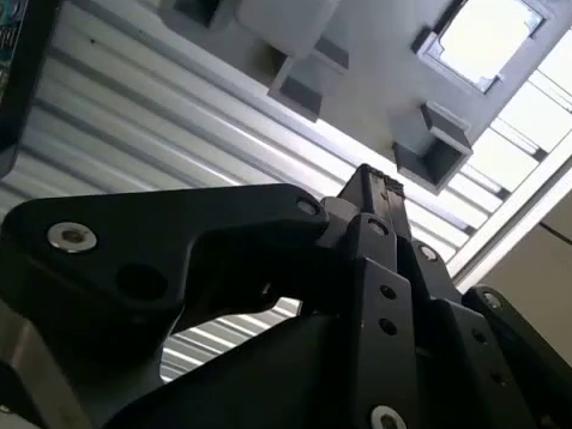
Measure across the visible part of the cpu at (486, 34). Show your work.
Actual size ≈ 4.2 cm
Endpoints: (458, 13), (513, 54)
Size in pixels = sqrt((513 - 458)^2 + (54 - 13)^2) = 69 px
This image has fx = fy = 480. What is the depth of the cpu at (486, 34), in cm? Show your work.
Depth = focal length * actual size / size in pixels = 480 * 4.2 / 69 = 29.2 cm
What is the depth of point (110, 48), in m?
0.303
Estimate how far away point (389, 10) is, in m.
0.287
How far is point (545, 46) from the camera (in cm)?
29.8
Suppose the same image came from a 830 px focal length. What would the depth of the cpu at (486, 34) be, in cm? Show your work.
Depth = focal length * actual size / size in pixels = 830 * 4.2 / 69 = 50.5 cm
